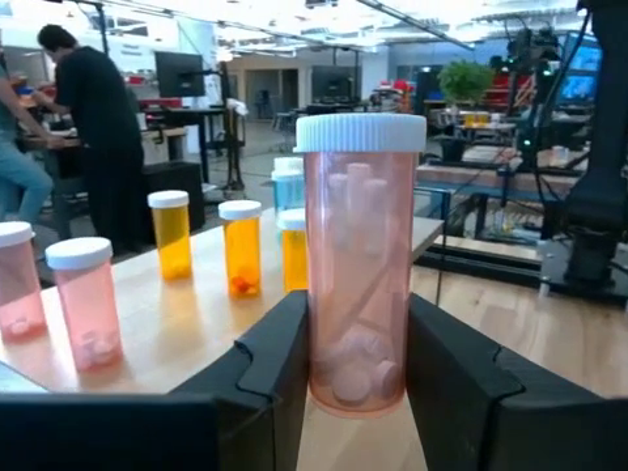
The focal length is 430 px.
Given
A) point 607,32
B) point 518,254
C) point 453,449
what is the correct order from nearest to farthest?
point 453,449 < point 607,32 < point 518,254

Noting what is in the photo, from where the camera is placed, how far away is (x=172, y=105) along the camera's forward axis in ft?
13.593

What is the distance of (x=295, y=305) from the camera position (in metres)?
0.094

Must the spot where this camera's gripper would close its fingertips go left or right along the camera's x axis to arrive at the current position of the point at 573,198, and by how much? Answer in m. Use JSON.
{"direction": "right", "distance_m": 0.352}

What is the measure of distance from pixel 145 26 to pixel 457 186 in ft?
14.780

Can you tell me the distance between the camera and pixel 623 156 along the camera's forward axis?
548 mm

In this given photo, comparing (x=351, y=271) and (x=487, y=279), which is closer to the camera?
(x=351, y=271)

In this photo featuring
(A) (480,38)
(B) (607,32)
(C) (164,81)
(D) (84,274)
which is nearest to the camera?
(D) (84,274)

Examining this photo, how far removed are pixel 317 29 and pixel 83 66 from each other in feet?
10.665

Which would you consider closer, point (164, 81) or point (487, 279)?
point (487, 279)

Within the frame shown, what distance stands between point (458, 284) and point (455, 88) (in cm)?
133.5

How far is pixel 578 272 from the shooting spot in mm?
598

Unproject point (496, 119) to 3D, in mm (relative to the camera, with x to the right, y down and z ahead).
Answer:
(871, -552, 2001)

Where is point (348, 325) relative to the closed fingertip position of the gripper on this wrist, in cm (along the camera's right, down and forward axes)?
(-0.5, -0.1, -2.2)

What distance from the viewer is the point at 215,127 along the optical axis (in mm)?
4836

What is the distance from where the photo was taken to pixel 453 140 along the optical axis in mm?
1822

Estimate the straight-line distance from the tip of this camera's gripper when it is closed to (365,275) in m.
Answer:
0.026

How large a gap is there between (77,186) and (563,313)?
349.9cm

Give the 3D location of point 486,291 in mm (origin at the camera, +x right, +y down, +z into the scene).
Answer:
(254, 82, 619)

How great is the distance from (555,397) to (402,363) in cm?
3.8

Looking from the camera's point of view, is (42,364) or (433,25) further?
(433,25)

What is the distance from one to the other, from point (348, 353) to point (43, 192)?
12.126 feet

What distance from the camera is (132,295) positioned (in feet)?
0.932

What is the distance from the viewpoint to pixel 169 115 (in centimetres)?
395.8

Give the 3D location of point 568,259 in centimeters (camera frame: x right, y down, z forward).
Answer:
(37.7, 3.6, 61.6)

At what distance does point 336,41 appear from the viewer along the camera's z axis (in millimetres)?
5131

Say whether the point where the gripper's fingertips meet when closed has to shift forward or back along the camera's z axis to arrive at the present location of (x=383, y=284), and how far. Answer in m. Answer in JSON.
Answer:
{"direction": "back", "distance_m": 0.023}
